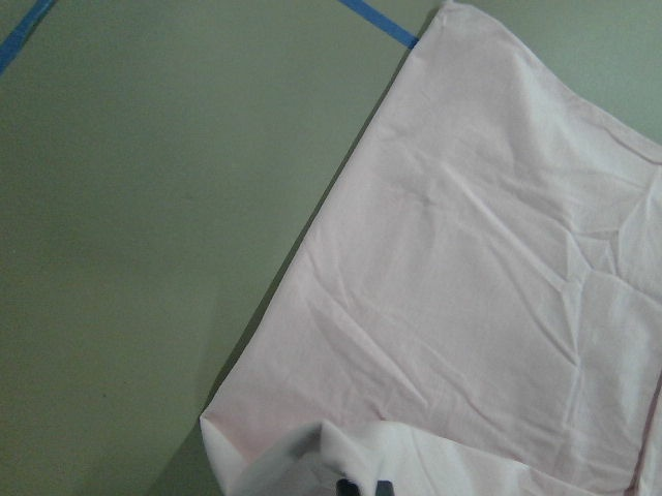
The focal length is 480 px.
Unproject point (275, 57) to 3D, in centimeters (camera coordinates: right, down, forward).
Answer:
(-3.5, -12.2, 30.3)

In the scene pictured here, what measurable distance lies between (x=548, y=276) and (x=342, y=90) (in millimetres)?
182

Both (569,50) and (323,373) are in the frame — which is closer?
(323,373)

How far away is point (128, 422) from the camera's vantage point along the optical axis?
0.260 metres

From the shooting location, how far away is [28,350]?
0.255 metres

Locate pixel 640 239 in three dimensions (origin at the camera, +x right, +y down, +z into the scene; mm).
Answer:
(218, -8, 338)

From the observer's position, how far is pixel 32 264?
0.260 metres

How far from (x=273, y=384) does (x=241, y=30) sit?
8.57 inches

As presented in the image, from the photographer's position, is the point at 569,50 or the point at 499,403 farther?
the point at 569,50

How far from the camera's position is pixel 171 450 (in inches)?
10.34

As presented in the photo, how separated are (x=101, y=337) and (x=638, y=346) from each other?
342 millimetres

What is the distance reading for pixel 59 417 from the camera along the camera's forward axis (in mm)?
254

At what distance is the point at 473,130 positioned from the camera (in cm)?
32.1

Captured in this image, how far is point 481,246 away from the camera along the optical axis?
31.3 centimetres

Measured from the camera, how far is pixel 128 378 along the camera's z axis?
0.863 ft

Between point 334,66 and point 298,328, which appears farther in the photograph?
point 334,66

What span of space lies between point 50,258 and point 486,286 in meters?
0.259

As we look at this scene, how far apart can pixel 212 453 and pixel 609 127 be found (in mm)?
341

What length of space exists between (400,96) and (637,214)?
7.46 inches

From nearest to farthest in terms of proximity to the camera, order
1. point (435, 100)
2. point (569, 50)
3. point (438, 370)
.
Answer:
point (438, 370) < point (435, 100) < point (569, 50)

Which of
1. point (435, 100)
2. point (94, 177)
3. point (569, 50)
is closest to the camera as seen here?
point (94, 177)

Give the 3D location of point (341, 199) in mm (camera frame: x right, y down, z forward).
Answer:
(6, -32, 298)

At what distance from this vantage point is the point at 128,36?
28.6 centimetres
